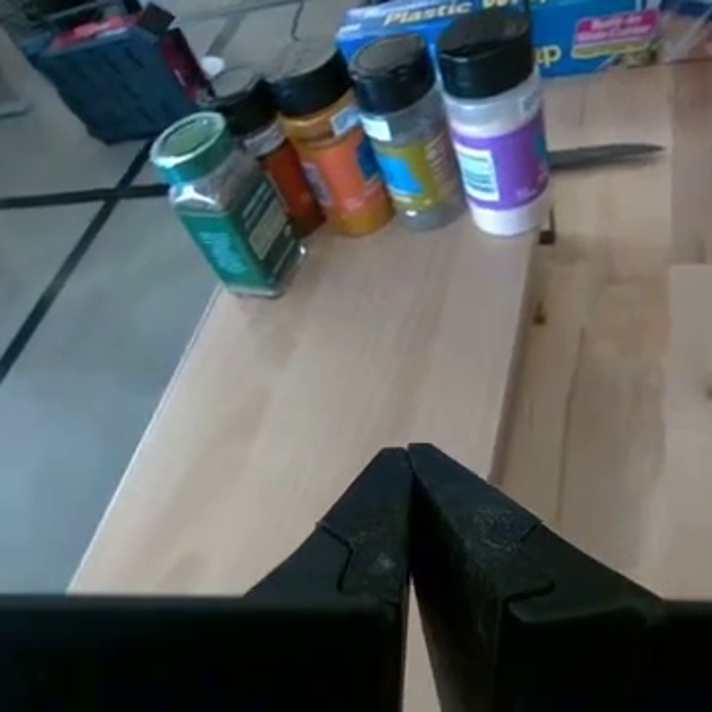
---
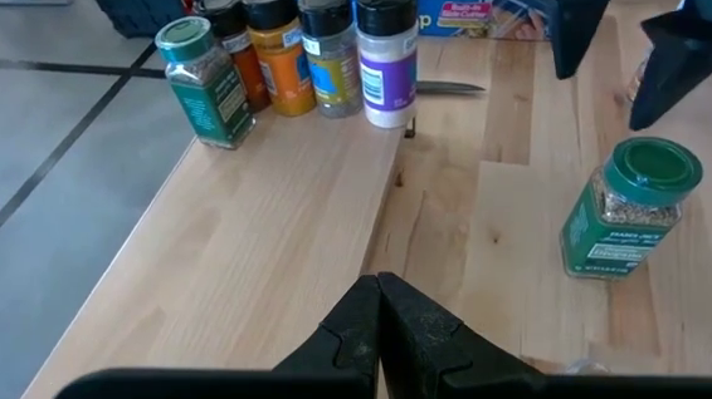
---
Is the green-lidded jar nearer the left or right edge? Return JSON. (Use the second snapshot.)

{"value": "right"}

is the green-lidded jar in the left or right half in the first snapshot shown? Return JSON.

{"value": "left"}

